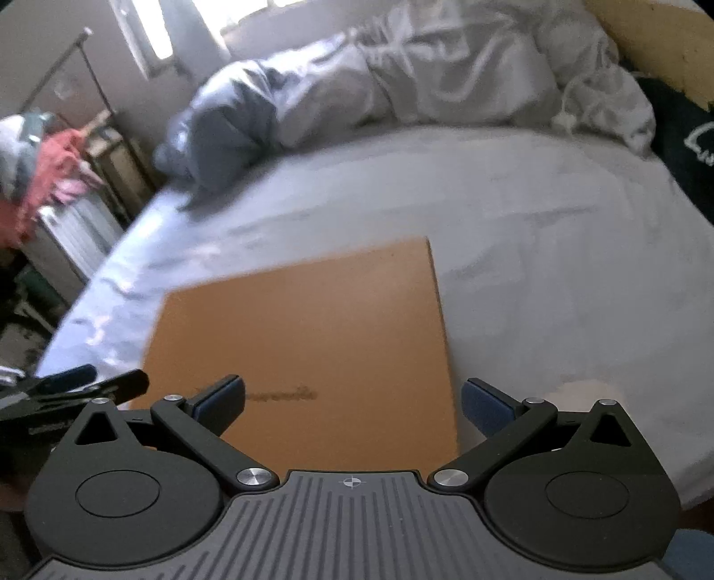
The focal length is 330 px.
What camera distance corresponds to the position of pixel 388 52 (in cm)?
59.0

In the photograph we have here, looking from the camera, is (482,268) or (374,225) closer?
(482,268)

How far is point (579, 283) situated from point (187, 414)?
35.9 cm

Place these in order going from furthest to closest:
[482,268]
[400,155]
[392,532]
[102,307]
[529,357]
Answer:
1. [400,155]
2. [102,307]
3. [482,268]
4. [529,357]
5. [392,532]

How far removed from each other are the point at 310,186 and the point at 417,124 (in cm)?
32.2

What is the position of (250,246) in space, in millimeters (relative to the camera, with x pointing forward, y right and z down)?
(434, -141, -71)

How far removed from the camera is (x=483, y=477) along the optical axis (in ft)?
0.185

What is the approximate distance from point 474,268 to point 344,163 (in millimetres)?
335

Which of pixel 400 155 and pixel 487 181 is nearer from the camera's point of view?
pixel 487 181

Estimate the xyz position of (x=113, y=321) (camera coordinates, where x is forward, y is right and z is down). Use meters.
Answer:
(0.377, -0.334, 0.031)

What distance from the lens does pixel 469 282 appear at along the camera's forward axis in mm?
326

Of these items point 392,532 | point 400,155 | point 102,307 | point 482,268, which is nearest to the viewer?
point 392,532

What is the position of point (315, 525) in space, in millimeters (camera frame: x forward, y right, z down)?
(44, -6, 36)

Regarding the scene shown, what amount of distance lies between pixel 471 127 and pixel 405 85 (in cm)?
17.0

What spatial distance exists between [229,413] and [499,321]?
0.253 m

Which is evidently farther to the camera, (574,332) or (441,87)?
(441,87)

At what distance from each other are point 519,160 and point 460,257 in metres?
0.292

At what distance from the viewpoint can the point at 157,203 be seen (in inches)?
24.78

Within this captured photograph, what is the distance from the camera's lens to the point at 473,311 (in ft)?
0.990

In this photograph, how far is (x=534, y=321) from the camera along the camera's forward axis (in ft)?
0.918

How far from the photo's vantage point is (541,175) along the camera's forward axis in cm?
45.3

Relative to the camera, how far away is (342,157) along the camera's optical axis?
580 mm

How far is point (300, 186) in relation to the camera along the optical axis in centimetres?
52.5
